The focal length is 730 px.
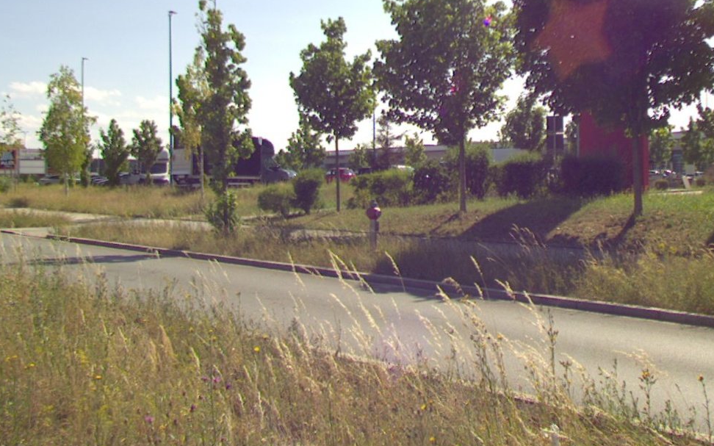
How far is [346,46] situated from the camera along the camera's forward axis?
24.7m

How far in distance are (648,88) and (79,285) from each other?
43.1 ft

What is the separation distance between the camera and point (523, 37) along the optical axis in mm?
16807

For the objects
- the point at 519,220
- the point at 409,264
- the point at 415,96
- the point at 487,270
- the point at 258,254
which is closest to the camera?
the point at 487,270

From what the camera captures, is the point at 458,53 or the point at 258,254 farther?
the point at 458,53

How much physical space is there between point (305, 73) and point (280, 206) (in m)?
4.46

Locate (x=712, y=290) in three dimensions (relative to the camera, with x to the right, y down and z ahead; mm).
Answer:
(4209, 785, 8537)

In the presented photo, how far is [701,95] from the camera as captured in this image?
15.2 meters

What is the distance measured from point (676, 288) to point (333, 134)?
54.8 ft

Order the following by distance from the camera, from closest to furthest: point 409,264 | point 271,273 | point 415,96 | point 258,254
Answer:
point 409,264, point 271,273, point 258,254, point 415,96

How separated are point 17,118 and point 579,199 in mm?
42198

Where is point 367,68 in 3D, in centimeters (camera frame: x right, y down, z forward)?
(34, -487, 2358)

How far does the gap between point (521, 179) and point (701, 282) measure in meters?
16.9

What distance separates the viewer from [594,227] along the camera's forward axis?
17228 mm

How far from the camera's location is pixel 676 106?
52.1 ft

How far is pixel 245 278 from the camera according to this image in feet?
39.8

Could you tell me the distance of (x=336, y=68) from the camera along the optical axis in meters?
23.2

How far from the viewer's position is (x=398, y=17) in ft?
68.2

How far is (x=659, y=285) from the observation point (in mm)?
9166

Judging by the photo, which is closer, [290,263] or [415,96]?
[290,263]

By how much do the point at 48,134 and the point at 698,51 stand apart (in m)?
33.1

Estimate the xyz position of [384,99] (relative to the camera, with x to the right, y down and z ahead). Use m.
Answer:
(0.78, -3.43, 20.72)

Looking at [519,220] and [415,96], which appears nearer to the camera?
[519,220]
